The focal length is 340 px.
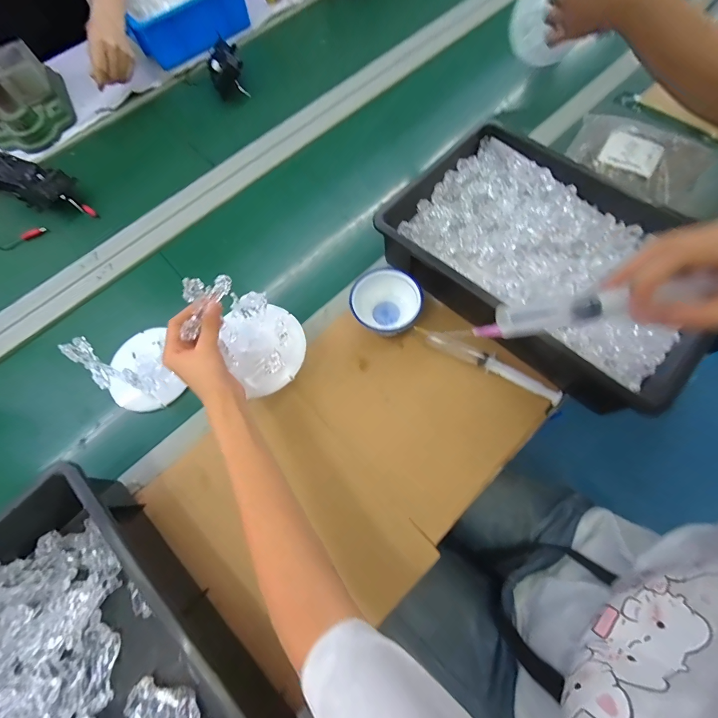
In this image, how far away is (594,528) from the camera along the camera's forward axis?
46.6 cm

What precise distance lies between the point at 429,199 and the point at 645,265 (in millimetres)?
355

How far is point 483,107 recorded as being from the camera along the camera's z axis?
900 mm

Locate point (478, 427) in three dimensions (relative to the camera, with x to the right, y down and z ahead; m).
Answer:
(0.162, 0.093, 0.464)

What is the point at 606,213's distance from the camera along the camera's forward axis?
49.3cm

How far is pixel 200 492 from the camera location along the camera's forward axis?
449 mm

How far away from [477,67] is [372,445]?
0.94 m

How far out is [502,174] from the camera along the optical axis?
53.2cm

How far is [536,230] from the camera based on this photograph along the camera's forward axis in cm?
51.7

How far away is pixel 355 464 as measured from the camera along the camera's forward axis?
0.44m

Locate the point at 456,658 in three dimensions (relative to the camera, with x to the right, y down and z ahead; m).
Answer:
(0.123, 0.379, 0.434)

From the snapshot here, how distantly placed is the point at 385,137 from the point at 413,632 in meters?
1.26

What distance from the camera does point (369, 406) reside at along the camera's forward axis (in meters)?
0.48

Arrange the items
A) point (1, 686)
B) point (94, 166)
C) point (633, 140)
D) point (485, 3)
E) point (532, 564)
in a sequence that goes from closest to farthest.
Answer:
point (1, 686), point (532, 564), point (633, 140), point (94, 166), point (485, 3)

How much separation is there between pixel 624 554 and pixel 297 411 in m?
0.45

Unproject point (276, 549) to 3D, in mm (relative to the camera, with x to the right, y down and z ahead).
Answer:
(-71, 163, 294)

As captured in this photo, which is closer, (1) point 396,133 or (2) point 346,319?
(2) point 346,319

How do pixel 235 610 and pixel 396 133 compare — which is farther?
pixel 396 133

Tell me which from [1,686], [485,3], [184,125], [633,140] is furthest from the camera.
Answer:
[485,3]

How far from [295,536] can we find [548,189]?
58.2 centimetres

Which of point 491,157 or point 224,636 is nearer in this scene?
point 224,636

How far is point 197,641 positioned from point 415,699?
214 millimetres

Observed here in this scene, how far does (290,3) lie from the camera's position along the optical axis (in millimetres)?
939
